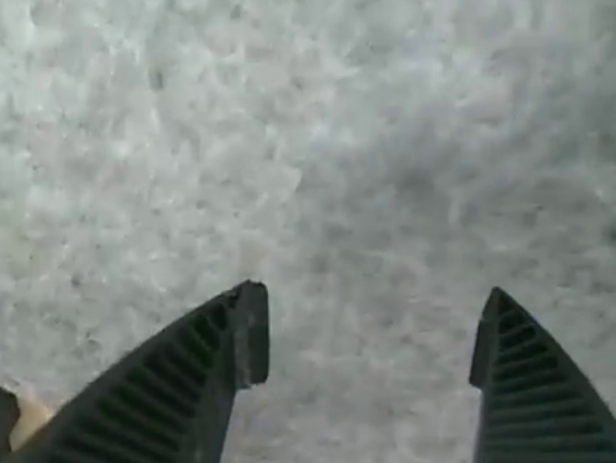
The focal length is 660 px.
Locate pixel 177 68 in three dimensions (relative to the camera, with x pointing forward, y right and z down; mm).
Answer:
(126, -25, -31)

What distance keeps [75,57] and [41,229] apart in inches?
1.50

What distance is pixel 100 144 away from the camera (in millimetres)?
133

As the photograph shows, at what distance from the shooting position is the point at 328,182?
137 mm

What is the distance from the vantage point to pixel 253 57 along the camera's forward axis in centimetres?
12.5

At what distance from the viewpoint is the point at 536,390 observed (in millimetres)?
100

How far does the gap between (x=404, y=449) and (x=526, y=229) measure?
0.07 metres

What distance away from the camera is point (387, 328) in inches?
6.01

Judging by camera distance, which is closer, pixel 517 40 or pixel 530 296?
pixel 517 40

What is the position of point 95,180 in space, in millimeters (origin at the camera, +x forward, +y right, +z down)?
(136, -44, -10)

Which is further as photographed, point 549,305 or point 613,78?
point 549,305

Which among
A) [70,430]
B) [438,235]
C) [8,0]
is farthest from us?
[438,235]

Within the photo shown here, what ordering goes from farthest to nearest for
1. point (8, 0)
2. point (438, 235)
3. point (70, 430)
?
point (438, 235), point (8, 0), point (70, 430)

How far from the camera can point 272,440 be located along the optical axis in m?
0.17

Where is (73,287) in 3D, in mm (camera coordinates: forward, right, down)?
(147, -51, 12)

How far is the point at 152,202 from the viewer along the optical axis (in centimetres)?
13.9

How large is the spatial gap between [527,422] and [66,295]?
10.1 cm

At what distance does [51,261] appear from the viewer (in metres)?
0.14

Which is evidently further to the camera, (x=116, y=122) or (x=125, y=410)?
(x=116, y=122)

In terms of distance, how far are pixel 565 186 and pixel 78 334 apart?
0.11 meters

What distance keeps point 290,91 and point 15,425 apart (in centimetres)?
11.0

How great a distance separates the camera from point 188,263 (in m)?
0.14

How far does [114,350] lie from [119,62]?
0.219ft
